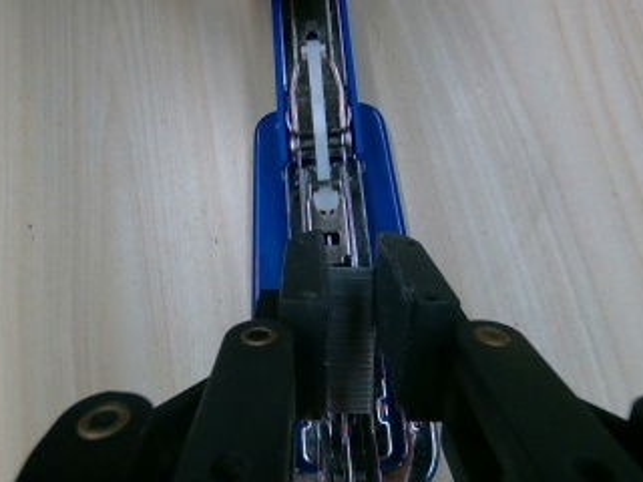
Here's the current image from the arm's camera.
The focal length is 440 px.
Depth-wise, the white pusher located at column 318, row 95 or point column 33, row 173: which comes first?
the white pusher located at column 318, row 95
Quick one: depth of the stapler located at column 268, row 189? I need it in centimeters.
15.2 cm
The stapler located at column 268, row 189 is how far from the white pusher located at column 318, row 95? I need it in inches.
1.4 in
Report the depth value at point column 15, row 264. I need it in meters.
0.164 m
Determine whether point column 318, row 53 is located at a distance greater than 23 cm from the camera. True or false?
false
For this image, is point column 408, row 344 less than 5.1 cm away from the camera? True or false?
false
